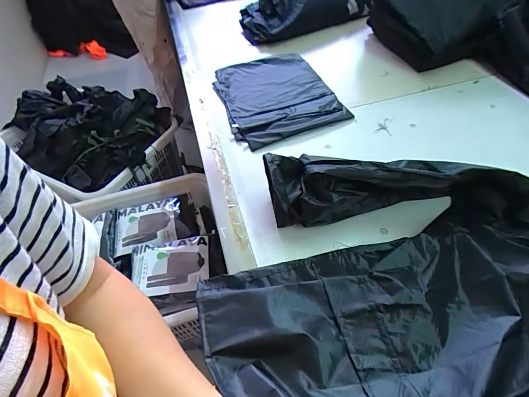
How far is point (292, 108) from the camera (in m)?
0.795
